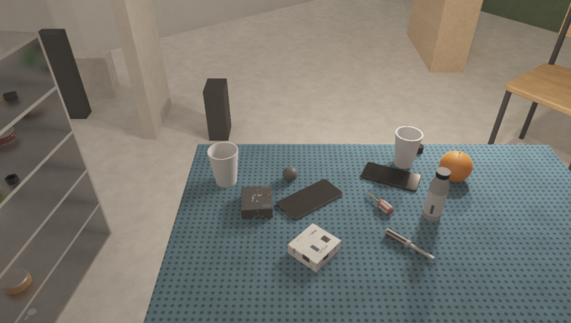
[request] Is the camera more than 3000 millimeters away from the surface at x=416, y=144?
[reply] no
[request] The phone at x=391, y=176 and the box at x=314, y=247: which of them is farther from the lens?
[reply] the phone
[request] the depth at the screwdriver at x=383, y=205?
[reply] 1004 millimeters
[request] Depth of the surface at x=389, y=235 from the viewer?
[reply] 938 millimeters
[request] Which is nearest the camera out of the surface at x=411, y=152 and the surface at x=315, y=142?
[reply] the surface at x=411, y=152
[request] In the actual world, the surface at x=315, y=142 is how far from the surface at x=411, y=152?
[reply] 1332 millimeters
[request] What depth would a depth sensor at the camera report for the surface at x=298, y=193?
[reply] 1058 millimeters
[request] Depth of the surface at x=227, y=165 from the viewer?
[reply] 1037 millimeters
